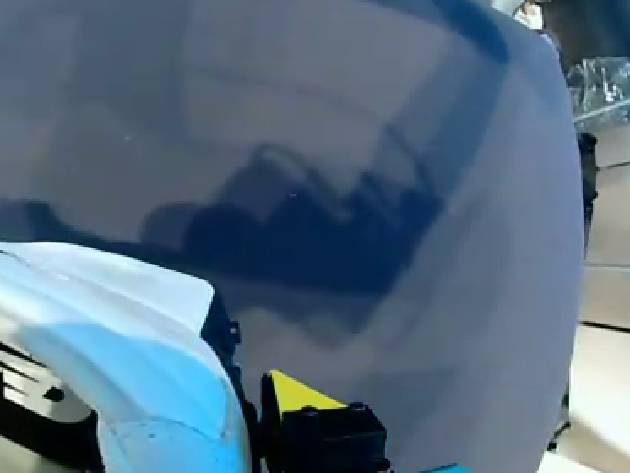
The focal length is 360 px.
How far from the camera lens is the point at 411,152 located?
0.365 m

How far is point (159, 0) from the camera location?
0.296 metres

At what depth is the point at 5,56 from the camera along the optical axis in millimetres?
244

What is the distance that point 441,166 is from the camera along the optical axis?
0.375 metres

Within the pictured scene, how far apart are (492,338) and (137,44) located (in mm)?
517

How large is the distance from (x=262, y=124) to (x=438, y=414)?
37.3 centimetres

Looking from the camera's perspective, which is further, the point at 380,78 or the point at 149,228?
the point at 380,78

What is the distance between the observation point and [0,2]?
0.236 m

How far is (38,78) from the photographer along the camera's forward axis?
258mm

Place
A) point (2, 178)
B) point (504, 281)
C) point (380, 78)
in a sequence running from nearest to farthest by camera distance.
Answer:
1. point (2, 178)
2. point (380, 78)
3. point (504, 281)

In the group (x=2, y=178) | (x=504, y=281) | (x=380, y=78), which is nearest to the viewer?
(x=2, y=178)

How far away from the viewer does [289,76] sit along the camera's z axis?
33.1 centimetres

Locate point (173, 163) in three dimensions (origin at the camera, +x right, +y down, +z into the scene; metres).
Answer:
(-0.125, -0.067, 0.297)

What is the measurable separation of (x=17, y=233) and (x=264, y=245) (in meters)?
0.241

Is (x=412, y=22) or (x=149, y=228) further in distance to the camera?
(x=412, y=22)

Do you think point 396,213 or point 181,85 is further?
point 396,213

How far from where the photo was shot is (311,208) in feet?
1.087

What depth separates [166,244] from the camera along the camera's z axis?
0.963ft

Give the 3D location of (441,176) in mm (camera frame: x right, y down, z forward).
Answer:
(142, -64, 375)

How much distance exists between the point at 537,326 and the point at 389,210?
294 mm

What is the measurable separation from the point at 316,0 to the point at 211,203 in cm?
26.2

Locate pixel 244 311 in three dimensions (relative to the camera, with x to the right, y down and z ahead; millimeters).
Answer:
(-62, 68, 311)
